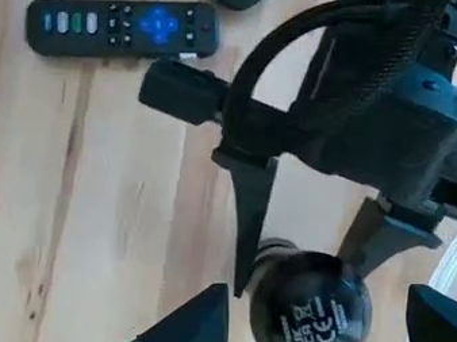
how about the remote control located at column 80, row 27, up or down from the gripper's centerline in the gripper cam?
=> Up.
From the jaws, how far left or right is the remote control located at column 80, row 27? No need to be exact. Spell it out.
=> Left: seven inches.
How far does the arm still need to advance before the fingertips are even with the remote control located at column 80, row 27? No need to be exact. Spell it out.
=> Eleven inches.
